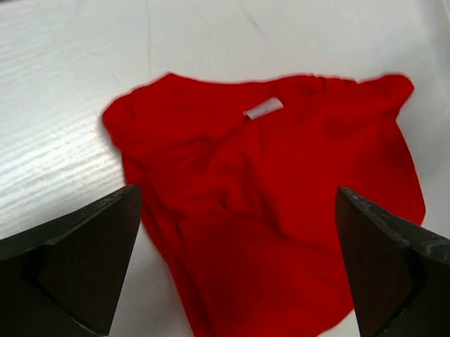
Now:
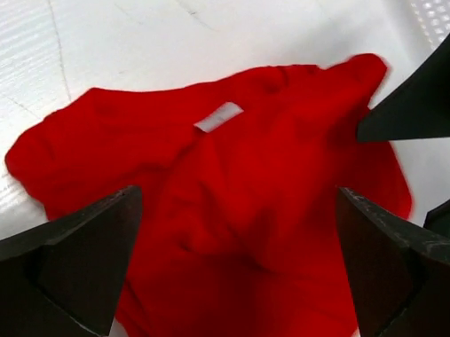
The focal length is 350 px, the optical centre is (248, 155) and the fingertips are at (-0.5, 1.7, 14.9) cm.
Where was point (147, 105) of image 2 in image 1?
[209, 92]
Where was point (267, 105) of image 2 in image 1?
[305, 105]
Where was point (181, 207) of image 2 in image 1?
[223, 172]
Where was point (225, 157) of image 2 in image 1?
[263, 139]
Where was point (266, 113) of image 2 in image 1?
[301, 110]
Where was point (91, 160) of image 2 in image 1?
[161, 127]
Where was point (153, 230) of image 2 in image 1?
[200, 186]
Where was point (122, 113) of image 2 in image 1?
[189, 95]
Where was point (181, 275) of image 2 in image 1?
[214, 225]
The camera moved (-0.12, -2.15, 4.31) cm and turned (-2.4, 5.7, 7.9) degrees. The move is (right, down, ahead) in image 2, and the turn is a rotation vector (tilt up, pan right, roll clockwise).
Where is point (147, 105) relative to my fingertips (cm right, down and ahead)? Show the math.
Match in image 1: (209, 92)
Lens distortion: small
With the camera's turn undone = (209, 92) rotated by (2.4, -5.7, -7.9) degrees = (163, 84)
Parallax in y = 84 - 105 = -21 px
Pixels from centre = 84 - 155 = -71 px
Depth = (focal length * move down - pixels from centre * move ahead) / parallax = (350 * (-2.15) - (-71) * 4.31) / (-21) = (-752.5 - (-306.01)) / (-21) = -446.49 / (-21) = 21.3 cm
Right of the camera = (x - centre x) * depth / focal length = (147 - 248) * 21.3 / 350 = -6.1 cm
Down from the camera = (y - centre y) * depth / focal length = (105 - 155) * 21.3 / 350 = -3.0 cm
Offset = (right, down, depth) - fingertips = (-6.1, -3.0, 21.3) - (-0.5, 1.7, 14.9) = (-5.6, -4.7, 6.4) cm
Would the fingertips close on that exact spot? no
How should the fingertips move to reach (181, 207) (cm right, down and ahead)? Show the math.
Match in image 1: (223, 172)
Lens distortion: small
With the camera's turn undone = (223, 172) rotated by (2.4, -5.7, -7.9) degrees = (189, 163)
Parallax in y = 163 - 207 = -44 px
Pixels from centre = 163 - 155 = 8 px
Depth = (focal length * move down - pixels from centre * move ahead) / parallax = (350 * (-2.15) - 8 * 4.31) / (-44) = (-752.5 - 34.48) / (-44) = -786.98 / (-44) = 17.9 cm
Right of the camera = (x - centre x) * depth / focal length = (181 - 248) * 17.9 / 350 = -3.4 cm
Down from the camera = (y - centre y) * depth / focal length = (207 - 155) * 17.9 / 350 = 2.7 cm
Offset = (right, down, depth) - fingertips = (-3.4, 2.7, 17.9) - (-0.5, 1.7, 14.9) = (-2.9, 1.0, 3.0) cm
Would the fingertips close on that exact spot? no
